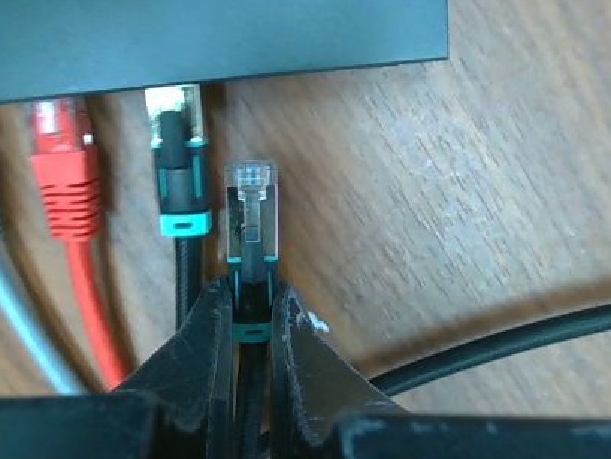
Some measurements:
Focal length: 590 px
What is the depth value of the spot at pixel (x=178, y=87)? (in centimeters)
12.4 centimetres.

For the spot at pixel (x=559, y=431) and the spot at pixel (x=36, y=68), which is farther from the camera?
The spot at pixel (x=36, y=68).

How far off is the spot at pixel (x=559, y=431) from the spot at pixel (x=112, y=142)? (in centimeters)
13.2 centimetres.

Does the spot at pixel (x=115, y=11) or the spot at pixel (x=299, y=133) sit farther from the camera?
The spot at pixel (x=299, y=133).

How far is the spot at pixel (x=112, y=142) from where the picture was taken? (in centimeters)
14.5 centimetres.

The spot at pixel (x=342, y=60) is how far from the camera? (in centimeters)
11.6 centimetres.

